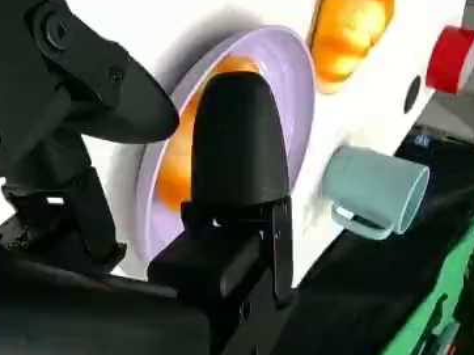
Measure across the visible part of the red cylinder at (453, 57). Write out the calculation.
Actual span ≈ 9.7 cm
Edges: (442, 91), (463, 28)
Span in the image = √((463 - 442)² + (91 - 28)²) = 66 px
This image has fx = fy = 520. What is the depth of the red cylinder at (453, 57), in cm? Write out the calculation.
Distance = focal length × actual span / span in the image = 520 × 9.7 / 66 = 76.4 cm
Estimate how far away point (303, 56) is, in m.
0.379
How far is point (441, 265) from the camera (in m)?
1.028
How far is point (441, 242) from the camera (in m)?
1.059
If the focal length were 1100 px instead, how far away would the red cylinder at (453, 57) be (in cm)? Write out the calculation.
Distance = focal length × actual span / span in the image = 1100 × 9.7 / 66 = 161.7 cm
